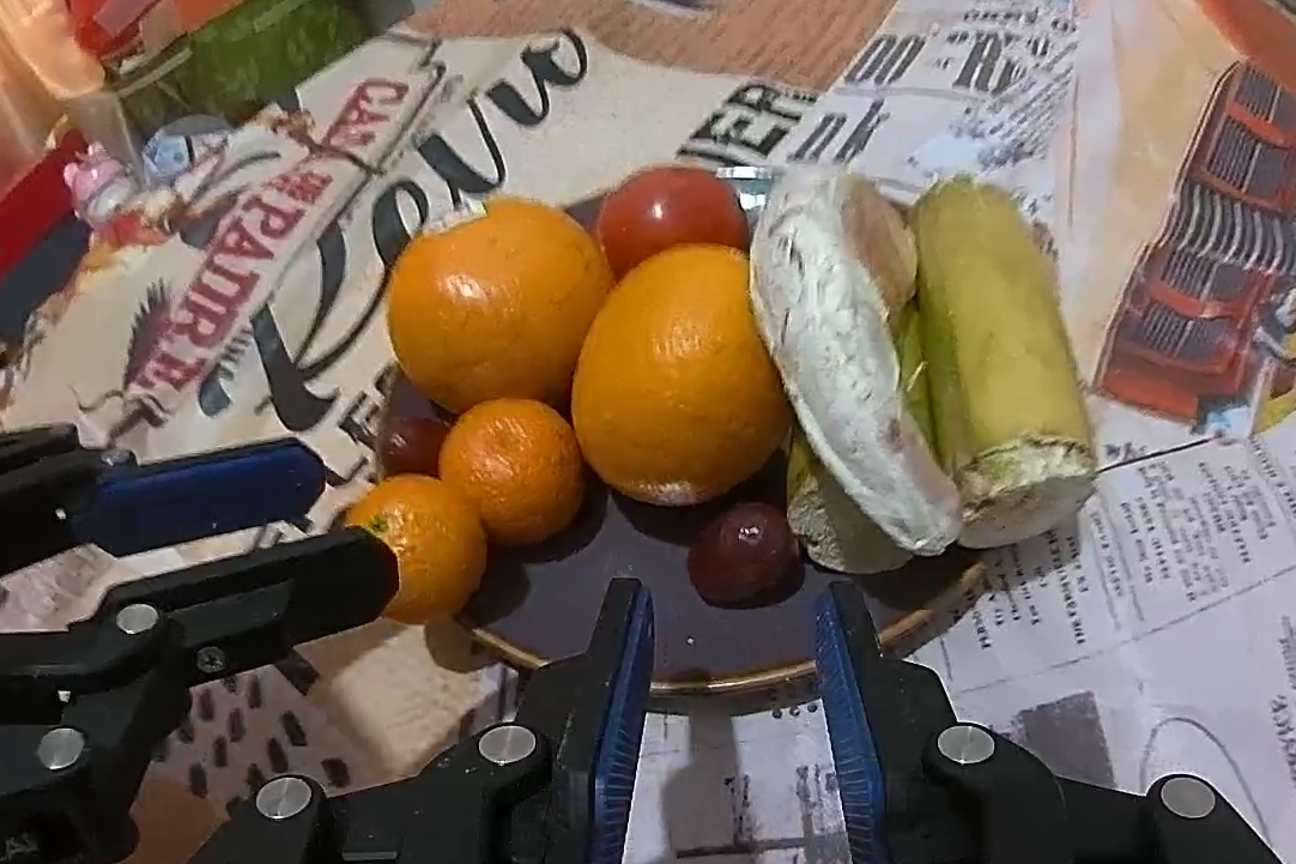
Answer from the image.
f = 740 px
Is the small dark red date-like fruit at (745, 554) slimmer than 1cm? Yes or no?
no
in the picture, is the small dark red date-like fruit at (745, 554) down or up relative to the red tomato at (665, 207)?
down
